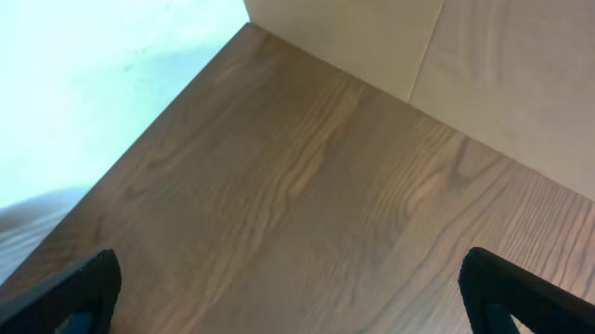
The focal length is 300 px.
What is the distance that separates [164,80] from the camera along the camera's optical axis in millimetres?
614

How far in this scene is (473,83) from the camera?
436 mm

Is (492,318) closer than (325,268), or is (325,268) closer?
(492,318)

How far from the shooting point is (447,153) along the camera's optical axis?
530 mm

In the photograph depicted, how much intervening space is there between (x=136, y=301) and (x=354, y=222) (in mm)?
405

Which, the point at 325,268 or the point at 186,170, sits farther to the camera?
the point at 186,170

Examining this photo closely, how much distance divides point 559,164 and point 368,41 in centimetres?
35.2

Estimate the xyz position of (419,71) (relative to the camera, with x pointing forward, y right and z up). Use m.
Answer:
(0.486, 0.202, 0.152)

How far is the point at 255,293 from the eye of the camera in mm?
497

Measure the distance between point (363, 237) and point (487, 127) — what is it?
0.272m

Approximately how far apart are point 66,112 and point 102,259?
532 mm

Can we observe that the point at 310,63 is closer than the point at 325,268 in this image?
No

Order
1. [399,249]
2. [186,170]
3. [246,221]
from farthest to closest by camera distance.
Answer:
1. [186,170]
2. [246,221]
3. [399,249]

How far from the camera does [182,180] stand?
0.590 meters

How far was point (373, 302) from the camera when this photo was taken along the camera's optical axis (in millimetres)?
466

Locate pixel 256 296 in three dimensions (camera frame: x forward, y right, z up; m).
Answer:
(0.496, -0.064, -0.216)

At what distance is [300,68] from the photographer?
2.098 feet

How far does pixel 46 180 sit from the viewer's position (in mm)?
530

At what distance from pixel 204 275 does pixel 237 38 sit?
0.515 m

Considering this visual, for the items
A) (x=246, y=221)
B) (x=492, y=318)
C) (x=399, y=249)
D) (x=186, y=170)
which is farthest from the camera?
(x=186, y=170)

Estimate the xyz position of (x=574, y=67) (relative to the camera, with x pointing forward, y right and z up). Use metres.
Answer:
(0.332, 0.310, 0.110)

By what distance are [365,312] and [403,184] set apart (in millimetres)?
218

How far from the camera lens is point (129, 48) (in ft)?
1.705
